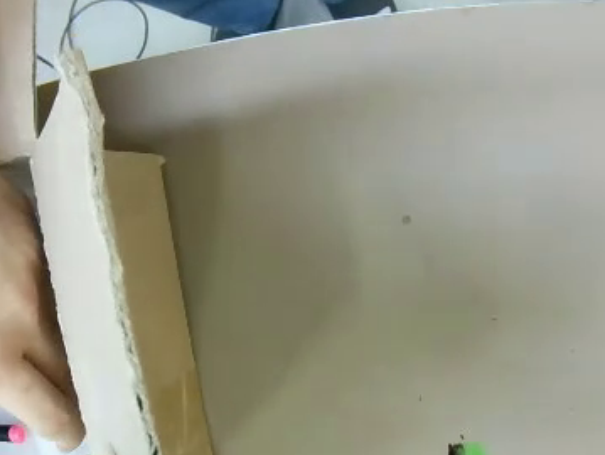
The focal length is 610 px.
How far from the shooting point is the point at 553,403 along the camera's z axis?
27.0 cm

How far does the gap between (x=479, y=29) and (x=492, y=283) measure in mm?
118

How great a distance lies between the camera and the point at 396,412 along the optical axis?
0.942ft

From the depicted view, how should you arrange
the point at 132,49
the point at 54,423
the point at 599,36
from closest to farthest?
the point at 54,423, the point at 599,36, the point at 132,49

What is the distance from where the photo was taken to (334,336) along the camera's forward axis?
0.957ft

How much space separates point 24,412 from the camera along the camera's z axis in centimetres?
20.2

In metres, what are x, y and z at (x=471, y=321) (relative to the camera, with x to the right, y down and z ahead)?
(0.079, 0.043, 0.277)

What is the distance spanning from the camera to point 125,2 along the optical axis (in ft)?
4.10

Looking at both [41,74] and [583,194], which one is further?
[41,74]

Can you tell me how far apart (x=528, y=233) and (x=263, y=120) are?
13.5 cm

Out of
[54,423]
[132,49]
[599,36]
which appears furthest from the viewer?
[132,49]

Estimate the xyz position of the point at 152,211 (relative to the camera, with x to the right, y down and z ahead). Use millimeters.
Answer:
(-71, -8, 285)

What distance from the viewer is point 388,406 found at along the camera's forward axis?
0.29 metres

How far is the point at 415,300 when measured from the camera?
0.28 meters

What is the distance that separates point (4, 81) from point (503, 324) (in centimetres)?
24.1

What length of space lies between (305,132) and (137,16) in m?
1.10

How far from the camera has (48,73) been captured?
129.7 centimetres

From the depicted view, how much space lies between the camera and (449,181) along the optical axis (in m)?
0.28

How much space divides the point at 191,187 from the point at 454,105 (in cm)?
13.4

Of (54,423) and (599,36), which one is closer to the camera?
(54,423)

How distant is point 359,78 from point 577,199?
115 millimetres

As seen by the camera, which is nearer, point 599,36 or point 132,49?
point 599,36

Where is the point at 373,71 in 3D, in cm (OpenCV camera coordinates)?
(3.4, -7.3, 28.1)
